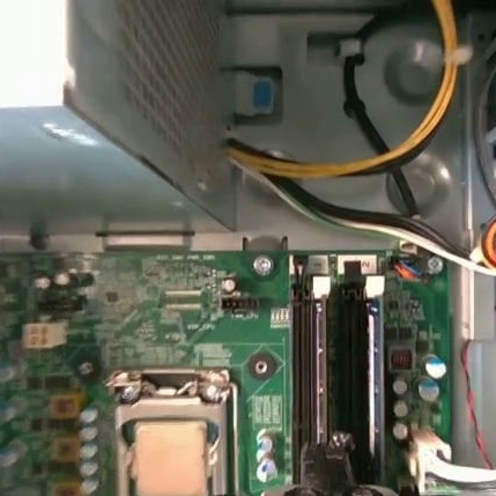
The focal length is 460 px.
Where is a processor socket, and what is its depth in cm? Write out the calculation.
Pixel: (169, 457)
Endpoints: (117, 449), (237, 440)
Size in the image = √((237 - 117)² + (449 - 440)²) = 120 px
Physical size ≈ 5.0 cm
Depth = focal length × physical size / size in the image = 460 × 5.0 / 120 = 19.2 cm
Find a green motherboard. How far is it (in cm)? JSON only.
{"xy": [195, 313], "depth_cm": 19.5}
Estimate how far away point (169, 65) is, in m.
0.10
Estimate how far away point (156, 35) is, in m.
0.09
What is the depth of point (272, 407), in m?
0.19
